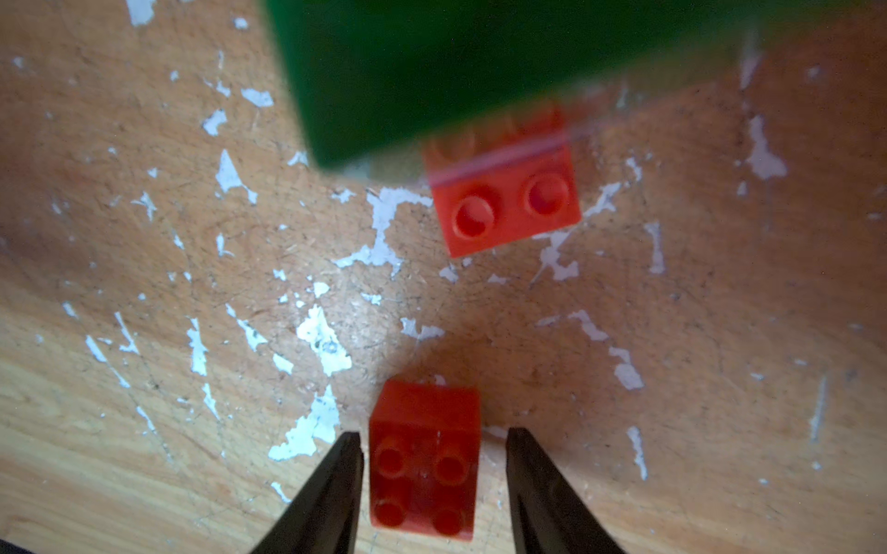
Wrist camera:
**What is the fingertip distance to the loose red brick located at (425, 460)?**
Approx. 0.9 cm

